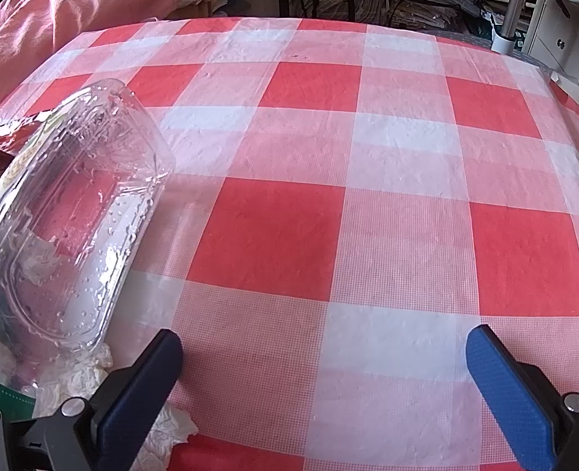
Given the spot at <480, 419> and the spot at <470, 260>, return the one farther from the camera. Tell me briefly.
The spot at <470, 260> sits farther back.
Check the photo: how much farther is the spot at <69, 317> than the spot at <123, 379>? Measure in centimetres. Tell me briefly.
The spot at <69, 317> is farther by 3.8 cm.
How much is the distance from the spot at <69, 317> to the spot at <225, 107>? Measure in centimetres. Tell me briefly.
I'd say 13.9 cm.
